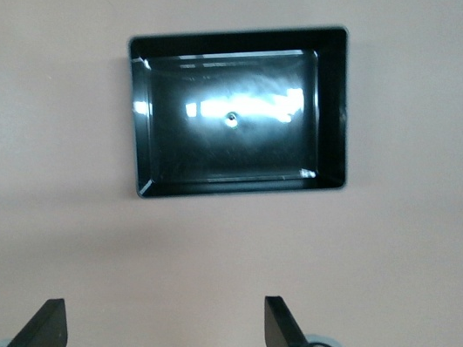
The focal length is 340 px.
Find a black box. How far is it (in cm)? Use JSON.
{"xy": [255, 145], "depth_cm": 60.3}
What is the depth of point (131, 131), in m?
0.60
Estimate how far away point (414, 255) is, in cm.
62.1
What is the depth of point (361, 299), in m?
0.63
